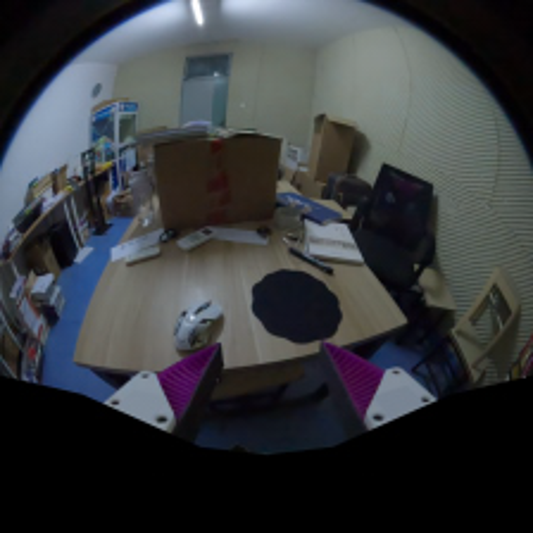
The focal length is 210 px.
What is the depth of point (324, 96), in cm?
240.8
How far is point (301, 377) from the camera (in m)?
0.633
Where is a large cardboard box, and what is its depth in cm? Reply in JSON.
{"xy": [220, 177], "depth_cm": 61.2}
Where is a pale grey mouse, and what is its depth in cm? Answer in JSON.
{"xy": [201, 320], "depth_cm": 36.7}
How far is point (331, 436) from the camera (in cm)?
71.1
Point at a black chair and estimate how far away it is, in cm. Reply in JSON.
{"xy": [396, 220], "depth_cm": 129.4}
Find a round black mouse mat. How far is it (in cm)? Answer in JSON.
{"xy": [296, 303], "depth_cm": 45.8}
